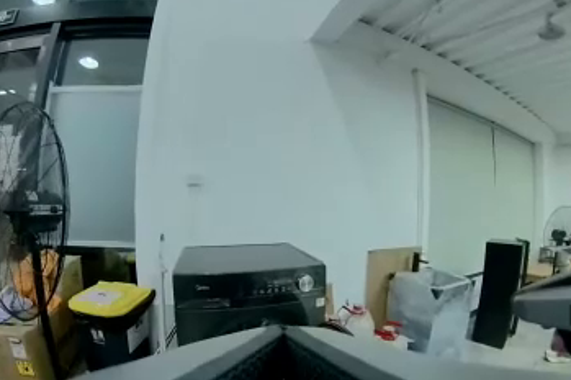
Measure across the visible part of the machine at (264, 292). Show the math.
Actual size ≈ 58.6 cm
Opposite edges: (172, 296), (326, 290)
Size in pixels = sqrt((326 - 172)^2 + (296 - 290)^2) = 154 px
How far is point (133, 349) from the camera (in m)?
1.167
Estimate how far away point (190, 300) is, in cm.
82.1
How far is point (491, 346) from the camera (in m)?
1.794
